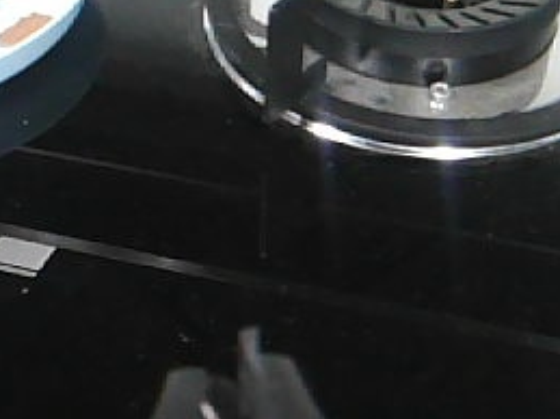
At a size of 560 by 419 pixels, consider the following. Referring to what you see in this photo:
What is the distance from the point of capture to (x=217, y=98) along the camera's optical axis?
0.401 m

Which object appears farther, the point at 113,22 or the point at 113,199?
the point at 113,22

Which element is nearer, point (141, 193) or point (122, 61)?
point (141, 193)

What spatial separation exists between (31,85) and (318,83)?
110 millimetres

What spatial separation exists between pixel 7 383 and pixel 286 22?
147 millimetres

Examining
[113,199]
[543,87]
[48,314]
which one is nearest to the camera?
[48,314]

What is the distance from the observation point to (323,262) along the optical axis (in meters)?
0.345

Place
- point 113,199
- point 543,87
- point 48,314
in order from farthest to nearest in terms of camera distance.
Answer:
point 543,87, point 113,199, point 48,314

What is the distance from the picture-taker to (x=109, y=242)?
0.346 m

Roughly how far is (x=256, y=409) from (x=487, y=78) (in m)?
0.317

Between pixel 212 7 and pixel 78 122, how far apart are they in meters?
0.078

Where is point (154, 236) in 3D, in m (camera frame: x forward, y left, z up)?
(0.349, 0.041, -0.009)

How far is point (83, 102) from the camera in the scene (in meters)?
0.395

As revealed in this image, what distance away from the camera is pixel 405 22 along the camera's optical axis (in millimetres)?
388

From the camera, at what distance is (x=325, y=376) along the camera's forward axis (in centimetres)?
31.3

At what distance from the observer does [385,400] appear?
30.8 cm

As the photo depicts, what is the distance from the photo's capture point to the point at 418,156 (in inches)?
14.97

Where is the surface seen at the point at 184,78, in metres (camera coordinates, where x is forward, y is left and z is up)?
(0.409, 0.037, 0.051)

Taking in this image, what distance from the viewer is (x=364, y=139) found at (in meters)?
0.382

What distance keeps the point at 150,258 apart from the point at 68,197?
0.041 m

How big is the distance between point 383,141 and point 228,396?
281mm

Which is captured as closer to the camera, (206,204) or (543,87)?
(206,204)

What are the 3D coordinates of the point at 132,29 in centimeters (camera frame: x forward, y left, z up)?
(43.1, 6.0, 7.4)
